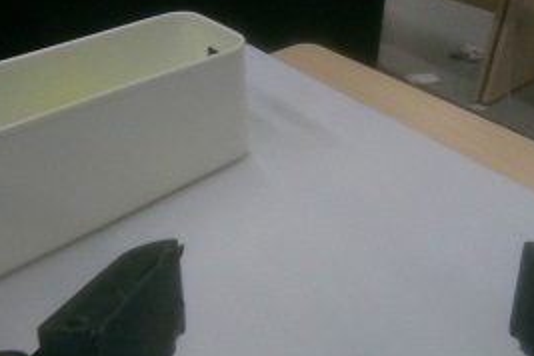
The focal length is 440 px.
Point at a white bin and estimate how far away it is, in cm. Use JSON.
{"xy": [41, 141], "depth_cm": 24.8}
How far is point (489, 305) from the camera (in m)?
0.261
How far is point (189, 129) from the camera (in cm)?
31.3
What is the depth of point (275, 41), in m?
1.513
